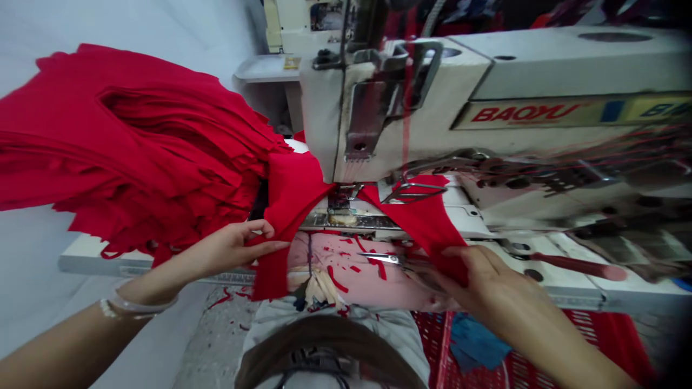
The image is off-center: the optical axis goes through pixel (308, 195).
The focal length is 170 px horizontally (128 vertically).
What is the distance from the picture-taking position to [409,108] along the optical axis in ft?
0.290

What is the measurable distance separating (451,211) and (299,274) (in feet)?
0.880

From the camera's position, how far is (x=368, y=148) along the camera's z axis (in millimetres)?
118

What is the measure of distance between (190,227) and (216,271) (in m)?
0.175

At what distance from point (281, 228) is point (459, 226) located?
245mm

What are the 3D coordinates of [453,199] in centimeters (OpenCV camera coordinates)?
(22.8, 0.8, 26.5)

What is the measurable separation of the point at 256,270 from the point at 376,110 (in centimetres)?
23.8

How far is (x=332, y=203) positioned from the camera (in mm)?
271

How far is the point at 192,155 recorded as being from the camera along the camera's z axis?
269mm

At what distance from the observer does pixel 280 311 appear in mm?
380

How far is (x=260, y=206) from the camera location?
418mm

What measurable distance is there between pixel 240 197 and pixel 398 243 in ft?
1.117

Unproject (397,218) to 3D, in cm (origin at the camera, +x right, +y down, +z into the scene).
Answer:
(12.4, 4.2, 23.7)

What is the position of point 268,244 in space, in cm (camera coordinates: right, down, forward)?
(-5.4, 8.5, 22.5)

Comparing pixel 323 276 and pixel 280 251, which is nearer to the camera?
pixel 280 251

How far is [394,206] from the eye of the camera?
0.777 ft

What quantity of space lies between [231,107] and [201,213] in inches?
10.34

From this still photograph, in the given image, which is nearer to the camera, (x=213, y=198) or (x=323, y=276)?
(x=323, y=276)

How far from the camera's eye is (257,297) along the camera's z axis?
0.633ft

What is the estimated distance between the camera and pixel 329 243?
12.28 inches
